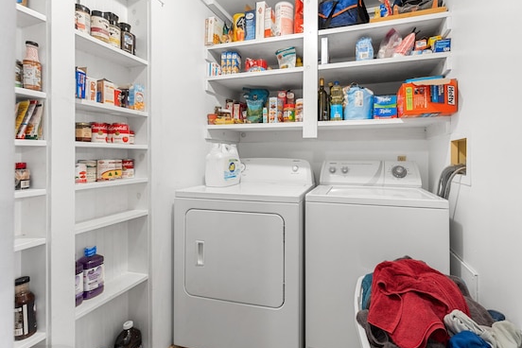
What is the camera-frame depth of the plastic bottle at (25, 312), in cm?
102.4
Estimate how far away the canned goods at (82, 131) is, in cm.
125.7
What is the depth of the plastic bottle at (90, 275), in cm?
130.6
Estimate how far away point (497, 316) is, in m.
0.944
